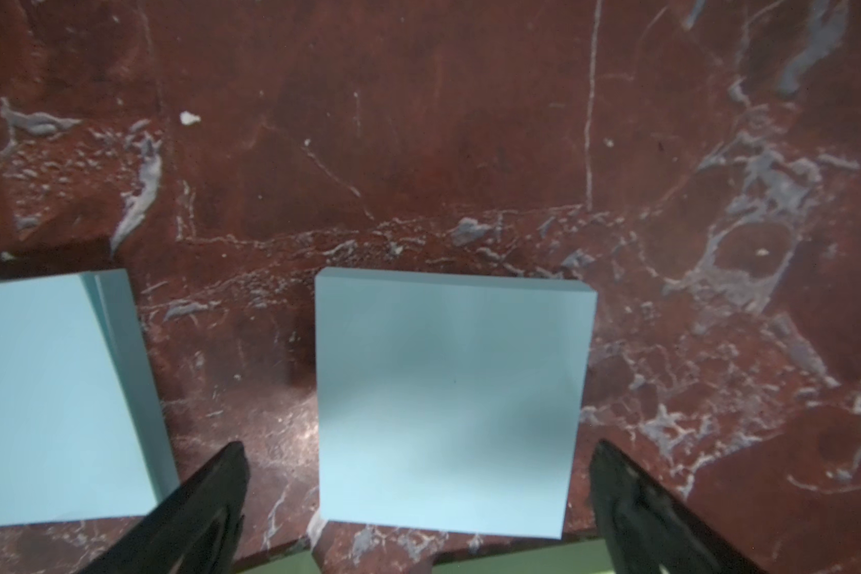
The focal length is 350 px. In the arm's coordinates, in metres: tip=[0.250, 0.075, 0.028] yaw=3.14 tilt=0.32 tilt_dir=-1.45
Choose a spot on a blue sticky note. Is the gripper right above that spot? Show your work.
Blue sticky note: pixel (452, 395)
Spot straight below the gripper: (420, 437)
Error right in the image ~ 0.010 m
Error up in the image ~ 0.014 m
Image right, in the arm's axes = (cos(yaw), sin(yaw)) = (cos(3.14), sin(3.14)) = (-1.000, 0.002)
Image up, in the arm's axes = (-sin(yaw), cos(yaw)) = (-0.002, -1.000)
Move = error right * image right + error up * image up = 0.010 * (-1.000, 0.002) + 0.014 * (-0.002, -1.000) = (-0.010, -0.014) m
Target = tip + move = (0.250, 0.075) + (-0.010, -0.014) = (0.240, 0.061) m
Length of the move = sqrt((-0.010)**2 + (-0.014)**2) = 0.017 m
Lined up (within 0.02 m)? 0.017 < 0.02, so yes
